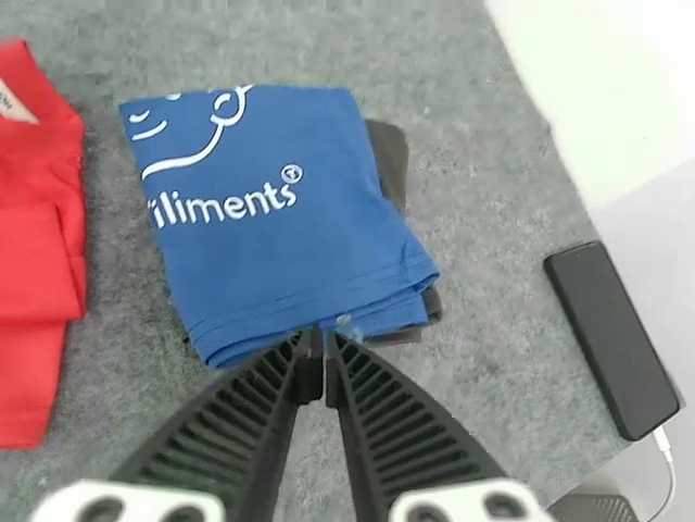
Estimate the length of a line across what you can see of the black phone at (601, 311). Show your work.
Physical size ≈ 16.4 cm
Opposite edges: (572, 247), (654, 428)
Size in pixels = √((654 − 572)² + (428 − 247)²) = 199 px
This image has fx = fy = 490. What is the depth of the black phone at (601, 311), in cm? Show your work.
Distance from the camera = focal length × physical size ÷ size in pixels = 490 × 16.4 ÷ 199 = 40.4 cm
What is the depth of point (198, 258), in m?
0.253
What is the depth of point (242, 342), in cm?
23.9
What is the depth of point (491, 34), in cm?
51.9
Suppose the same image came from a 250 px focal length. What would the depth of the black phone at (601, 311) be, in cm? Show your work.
Distance from the camera = focal length × physical size ÷ size in pixels = 250 × 16.4 ÷ 199 = 20.6 cm
